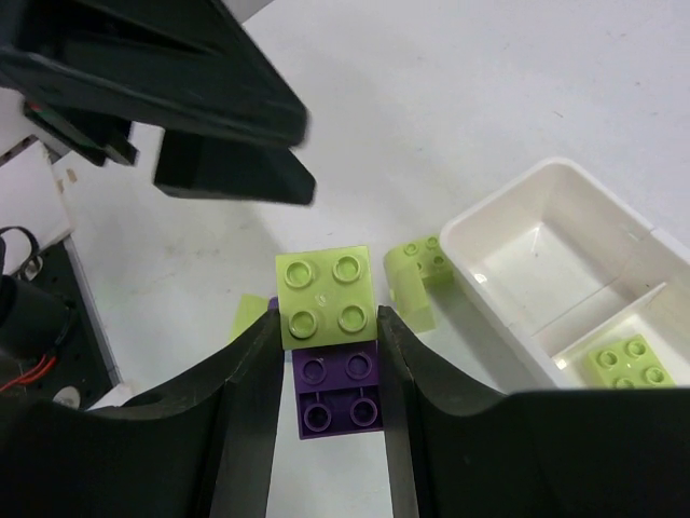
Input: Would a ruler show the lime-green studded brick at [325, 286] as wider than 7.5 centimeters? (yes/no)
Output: no
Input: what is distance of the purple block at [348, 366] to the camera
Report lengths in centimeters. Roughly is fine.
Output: 15 centimeters
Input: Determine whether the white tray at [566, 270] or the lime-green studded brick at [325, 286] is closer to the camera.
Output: the lime-green studded brick
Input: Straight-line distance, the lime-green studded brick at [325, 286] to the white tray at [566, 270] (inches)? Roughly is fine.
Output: 9 inches
